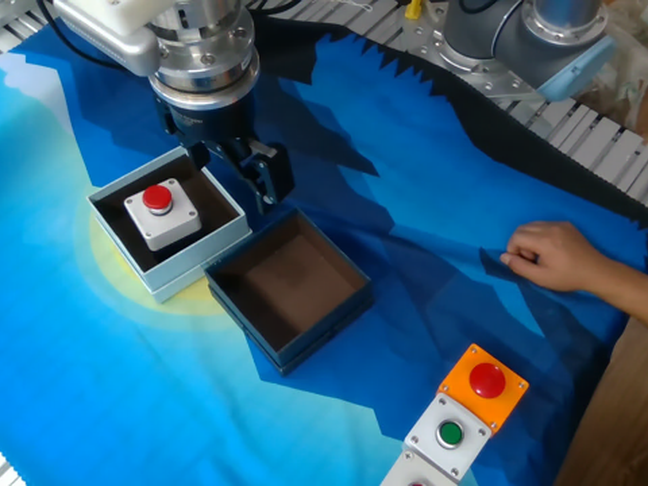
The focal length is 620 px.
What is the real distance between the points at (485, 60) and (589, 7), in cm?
23.0
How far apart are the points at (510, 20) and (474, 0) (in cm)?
6.1
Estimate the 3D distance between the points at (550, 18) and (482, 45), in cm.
14.9
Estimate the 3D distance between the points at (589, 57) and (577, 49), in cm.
2.5
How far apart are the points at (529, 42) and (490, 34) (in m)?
0.078
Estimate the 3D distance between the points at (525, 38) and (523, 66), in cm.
4.7
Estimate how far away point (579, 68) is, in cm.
84.3
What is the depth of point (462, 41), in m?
0.972
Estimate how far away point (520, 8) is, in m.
0.884
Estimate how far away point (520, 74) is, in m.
0.917
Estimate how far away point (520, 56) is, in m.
0.891
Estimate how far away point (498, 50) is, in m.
0.919
